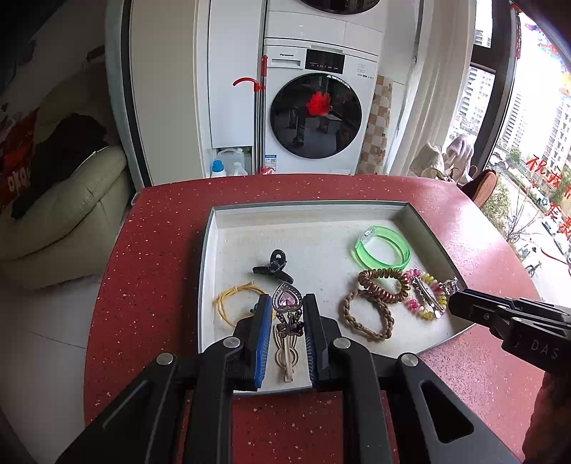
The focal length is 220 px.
(1) Looking from the camera, how much further away is the spot at pixel <218, 273> than the spot at pixel <332, 370>? Measure in cm.
Solution: 17.0
(2) Which one is closer to the lens, the spot at pixel <439, 387> or the spot at pixel <173, 262>, in this image?
Solution: spot at pixel <439, 387>
(3) Work out how far the spot at pixel <156, 237> is from the camera's viewpoint. Measure in cm.
Solution: 27.2
(4) Can you see whether the spot at pixel <441, 164> or the spot at pixel <443, 146> is farther from the camera?
Solution: spot at pixel <443, 146>
(5) Estimate the real-world distance between the spot at pixel <441, 164> and the spot at pixel <439, 387>. Measure in cm.
Solution: 93.6
(6) Length of the straight line joining the spot at pixel <443, 146> and the spot at pixel <332, 370>? Measure in cm.
Solution: 122.8
(7) Between the spot at pixel <218, 273> and the spot at pixel <173, 262>, what's the distance? Measure in cm.
Solution: 6.5
